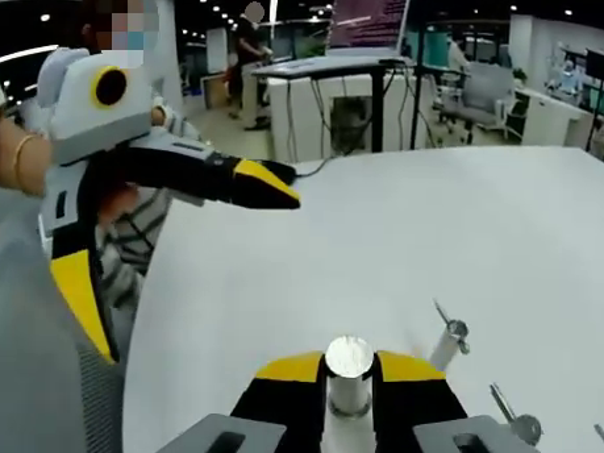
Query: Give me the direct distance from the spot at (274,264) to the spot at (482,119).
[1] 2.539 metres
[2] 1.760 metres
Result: 1
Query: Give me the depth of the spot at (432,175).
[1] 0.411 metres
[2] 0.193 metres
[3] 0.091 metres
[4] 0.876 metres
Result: 1
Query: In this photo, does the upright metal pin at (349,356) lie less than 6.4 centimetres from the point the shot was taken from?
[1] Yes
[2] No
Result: 2
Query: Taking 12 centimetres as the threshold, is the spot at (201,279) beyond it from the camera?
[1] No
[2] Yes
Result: 2
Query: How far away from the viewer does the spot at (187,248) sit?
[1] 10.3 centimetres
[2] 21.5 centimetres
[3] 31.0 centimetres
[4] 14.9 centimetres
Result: 3
